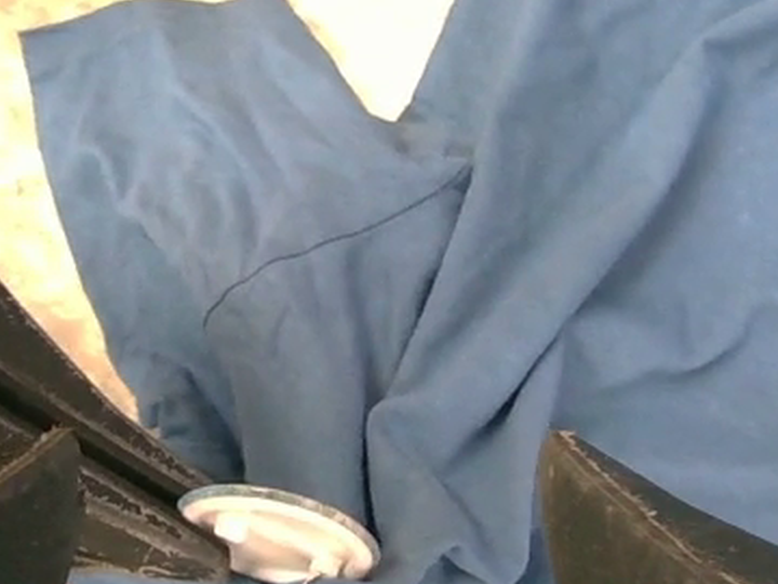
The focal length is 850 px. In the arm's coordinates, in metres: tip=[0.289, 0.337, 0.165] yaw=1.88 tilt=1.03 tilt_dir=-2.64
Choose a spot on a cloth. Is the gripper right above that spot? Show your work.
Cloth: pixel (681, 210)
Where the gripper would land: (448, 456)
Gap right in the picture ≈ 0.074 m
Gap up in the picture ≈ 0.078 m
Picture right, in the arm's axes = (cos(yaw), sin(yaw)) = (cos(1.88), sin(1.88)) = (-0.304, 0.953)
Picture up, in the arm's axes = (-sin(yaw), cos(yaw)) = (-0.953, -0.304)
Move = gap right × picture right + gap up × picture up = 0.074 × (-0.304, 0.953) + 0.078 × (-0.953, -0.304) = (-0.097, 0.047) m
New position = tip + move = (0.289, 0.337) + (-0.097, 0.047) = (0.192, 0.384) m
Length of the move = √((-0.097)² + 0.047²) = 0.108 m
Lined up (within 0.02 m)? 0.108 ≥ 0.02, so no
